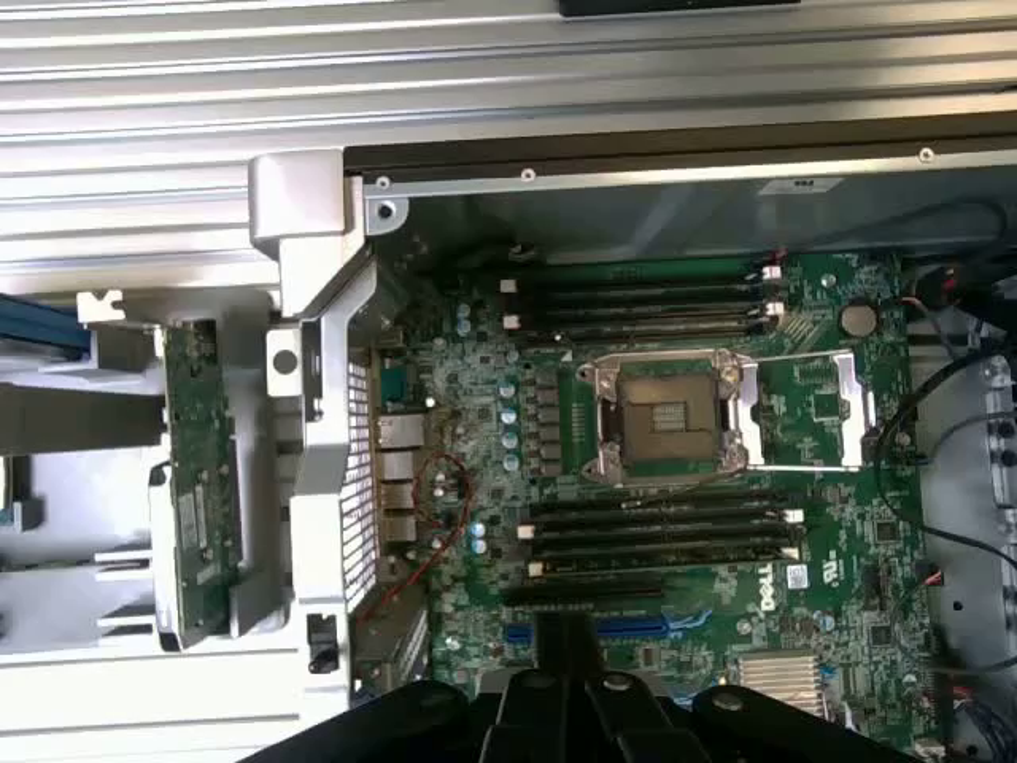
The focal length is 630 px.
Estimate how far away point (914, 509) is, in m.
0.36
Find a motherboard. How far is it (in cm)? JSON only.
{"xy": [641, 453], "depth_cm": 35.7}
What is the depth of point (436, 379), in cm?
36.2
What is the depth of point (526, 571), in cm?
35.6
